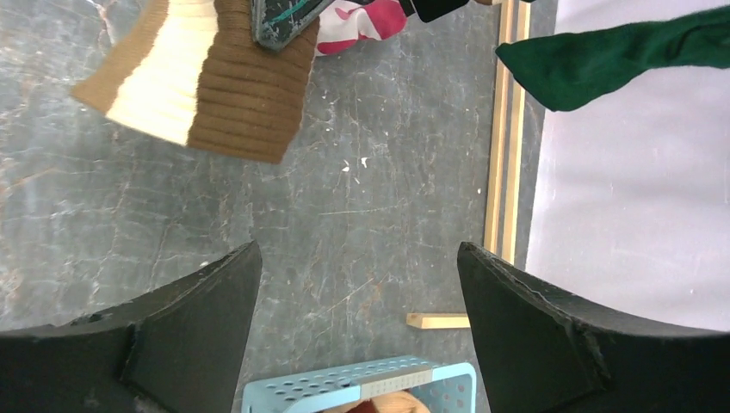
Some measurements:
As far as I can tell, pixel [384, 161] is 406 mm from the camera.
From where the picture was taken, pixel [323, 388] is about 293 mm away.
The range from the camera to the sock seen at [202, 82] is 167 mm.
A straight line from the sock seen at [202, 82] to pixel [163, 268] would be 160 mm long.
From the viewpoint, pixel [163, 268] is farther than pixel [213, 84] by approximately 102 mm.
Pixel [51, 21] has a depth from the camera of 233 mm.
Looking at pixel [635, 73] and pixel [473, 358], what sits nearer the lens is pixel [635, 73].
